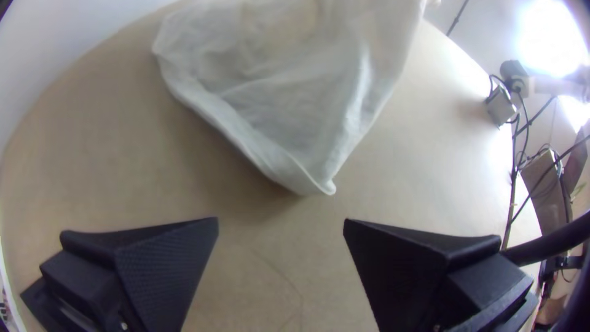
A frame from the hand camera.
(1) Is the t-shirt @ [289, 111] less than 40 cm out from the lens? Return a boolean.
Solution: True
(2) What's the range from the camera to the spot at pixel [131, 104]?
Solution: 19.3 cm
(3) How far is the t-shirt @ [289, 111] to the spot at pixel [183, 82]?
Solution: 12.5 cm
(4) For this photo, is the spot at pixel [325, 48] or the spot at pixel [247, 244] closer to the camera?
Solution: The spot at pixel [247, 244]
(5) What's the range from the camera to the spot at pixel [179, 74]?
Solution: 21.0 cm
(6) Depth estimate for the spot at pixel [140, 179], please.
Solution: 15.9 cm
